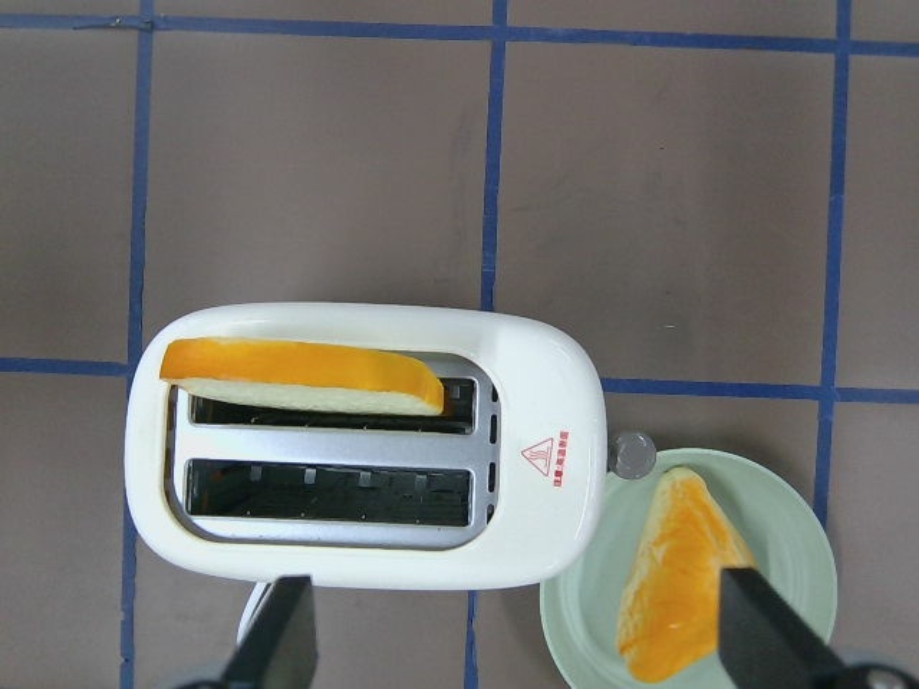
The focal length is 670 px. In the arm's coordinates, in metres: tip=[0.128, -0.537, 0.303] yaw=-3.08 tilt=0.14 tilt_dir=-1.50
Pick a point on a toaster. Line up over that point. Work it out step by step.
Toaster: pixel (477, 495)
Spot straight below the gripper: (490, 481)
Error right in the image ≈ -0.006 m
Error up in the image ≈ -0.007 m
Image right, in the arm's axes = (cos(yaw), sin(yaw)) = (cos(-3.08), sin(-3.08)) = (-0.998, -0.062)
Image up, in the arm's axes = (-sin(yaw), cos(yaw)) = (0.062, -0.998)
Move = error right * image right + error up * image up = -0.006 * (-0.998, -0.062) + (-0.007) * (0.062, -0.998) = (0.006, 0.007) m
Target = tip + move = (0.128, -0.537) + (0.006, 0.007) = (0.134, -0.530) m
Length of the move = sqrt(0.006^2 + 0.007^2) = 0.009 m
Lined up already (within 0.02 m)? 0.009 < 0.02, so yes
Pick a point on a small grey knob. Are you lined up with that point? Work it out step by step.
Small grey knob: pixel (633, 452)
Spot straight below the gripper: (490, 481)
Error right in the image ≈ 0.071 m
Error up in the image ≈ 0.008 m
Image right, in the arm's axes = (cos(yaw), sin(yaw)) = (cos(-3.08), sin(-3.08)) = (-0.998, -0.062)
Image up, in the arm's axes = (-sin(yaw), cos(yaw)) = (0.062, -0.998)
Move = error right * image right + error up * image up = 0.071 * (-0.998, -0.062) + 0.008 * (0.062, -0.998) = (-0.070, -0.012) m
Target = tip + move = (0.128, -0.537) + (-0.070, -0.012) = (0.058, -0.549) m
Length of the move = sqrt((-0.070)^2 + (-0.012)^2) = 0.071 m
Lined up (within 0.02 m)? 0.071 >= 0.02, so no
